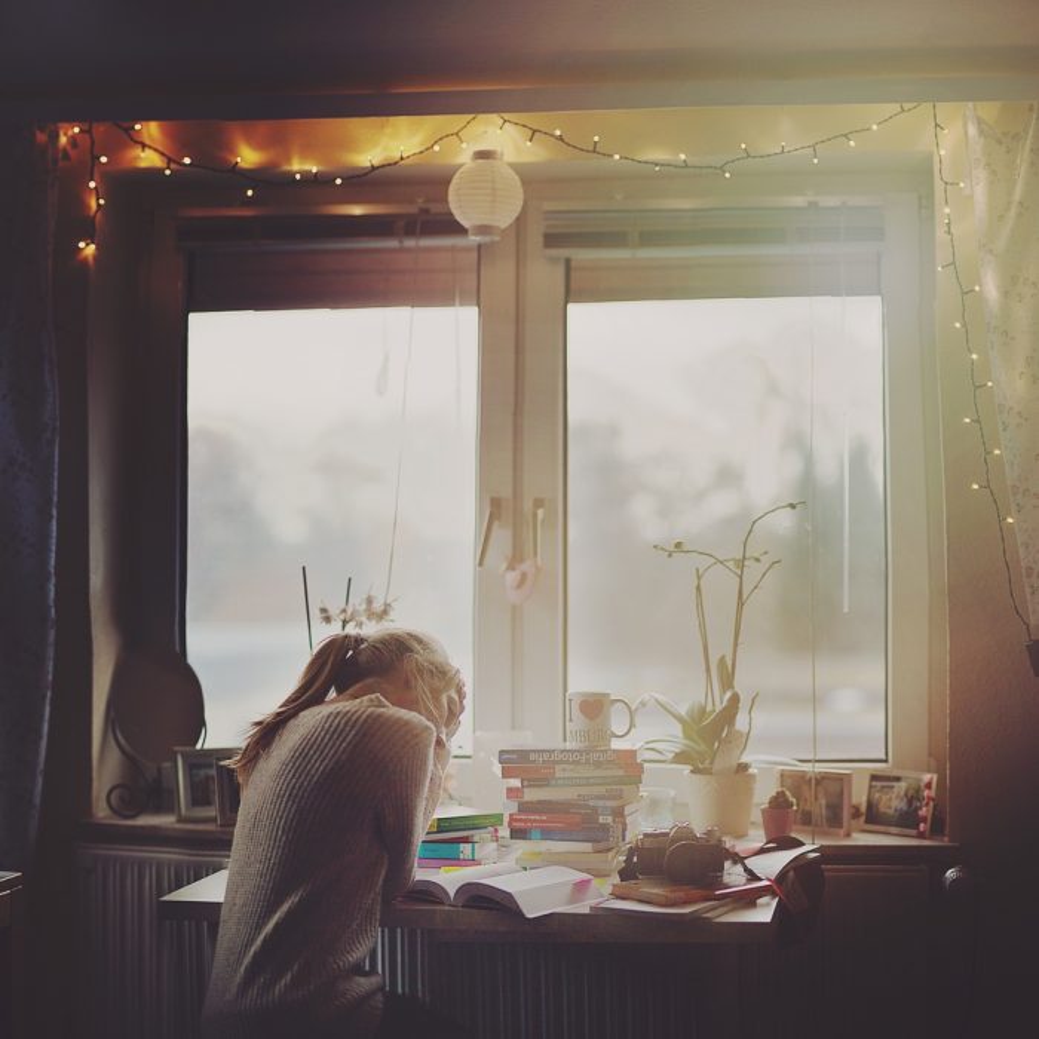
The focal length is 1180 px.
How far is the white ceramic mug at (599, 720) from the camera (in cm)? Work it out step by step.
Edges: (566, 719), (636, 719)
True span ≈ 15.2 cm
Span in the image = 636 - 566 = 70 px
Depth = focal length · true span / span in the image = 1180 · 15.2 / 70 = 256.2 cm
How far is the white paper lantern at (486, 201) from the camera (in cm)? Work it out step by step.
Edges: (457, 221), (513, 169)
True span ≈ 17.1 cm
Span in the image = √((513 - 457)² + (221 - 169)²) = 76 px
Depth = focal length · true span / span in the image = 1180 · 17.1 / 76 = 265.5 cm
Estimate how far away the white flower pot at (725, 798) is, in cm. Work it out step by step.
Edges: (740, 767), (739, 839)
True span ≈ 15.5 cm
Span in the image = √((740 - 739)² + (839 - 767)²) = 72 px
Depth = focal length · true span / span in the image = 1180 · 15.5 / 72 = 254.0 cm
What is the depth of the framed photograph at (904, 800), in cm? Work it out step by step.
Edges: (864, 805), (935, 805)
True span ≈ 16.0 cm
Span in the image = 935 - 864 = 71 px
Depth = focal length · true span / span in the image = 1180 · 16.0 / 71 = 265.9 cm
